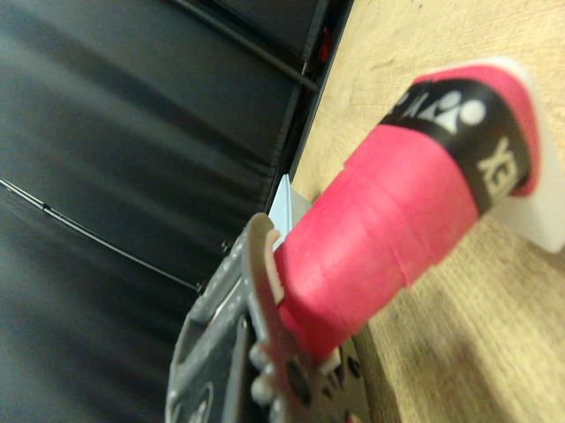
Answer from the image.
What depth would a depth sensor at the camera report for point column 127, row 387? Tell me briefly. The depth is 49.6 cm.
What depth would a depth sensor at the camera report for point column 488, row 370? Tell me briefly. The depth is 7.2 cm.
What depth would a depth sensor at the camera report for point column 249, row 165? Tell me briefly. The depth is 57.3 cm.
What depth would a depth sensor at the camera report for point column 54, row 219? Tell me briefly. The depth is 55.9 cm.
